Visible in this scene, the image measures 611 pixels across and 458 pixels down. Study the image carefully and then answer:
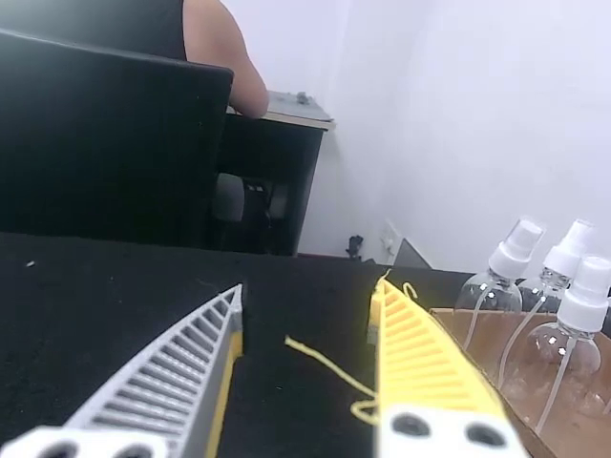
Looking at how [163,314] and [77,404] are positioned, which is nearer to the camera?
[77,404]

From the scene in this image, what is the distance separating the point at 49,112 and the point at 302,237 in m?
1.266

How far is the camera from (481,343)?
0.332m

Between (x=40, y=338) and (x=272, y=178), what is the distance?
1.419 meters

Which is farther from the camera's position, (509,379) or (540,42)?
(540,42)

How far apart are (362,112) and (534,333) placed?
139.3 cm

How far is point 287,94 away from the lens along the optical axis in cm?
175.4

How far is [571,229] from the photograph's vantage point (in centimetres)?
31.4

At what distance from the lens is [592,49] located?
0.794m

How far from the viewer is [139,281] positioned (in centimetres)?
41.0

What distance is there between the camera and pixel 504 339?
324 millimetres

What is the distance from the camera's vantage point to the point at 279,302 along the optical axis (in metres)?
0.418

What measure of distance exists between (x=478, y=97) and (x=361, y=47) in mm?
572

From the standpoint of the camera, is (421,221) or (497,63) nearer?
(497,63)

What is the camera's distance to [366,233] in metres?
1.729

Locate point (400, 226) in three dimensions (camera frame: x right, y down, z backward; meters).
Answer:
(0.358, 0.008, -1.451)

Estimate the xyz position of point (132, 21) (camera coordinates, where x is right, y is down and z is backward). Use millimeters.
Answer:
(-241, -303, -650)

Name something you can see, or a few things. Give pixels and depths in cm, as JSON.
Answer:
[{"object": "capped bottles", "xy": [563, 320], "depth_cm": 25.1}]
